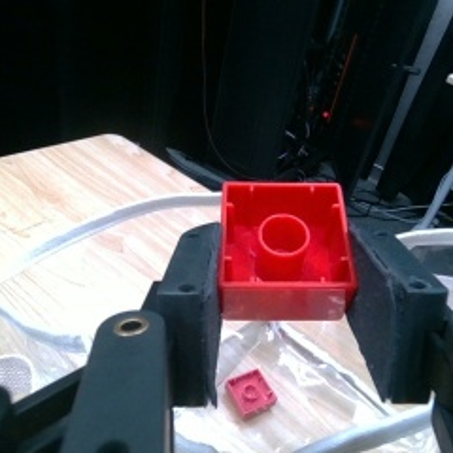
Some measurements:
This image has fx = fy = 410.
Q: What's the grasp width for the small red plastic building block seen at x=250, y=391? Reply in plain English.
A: The real-world width of the small red plastic building block seen at x=250, y=391 is close to 2.9 centimetres.
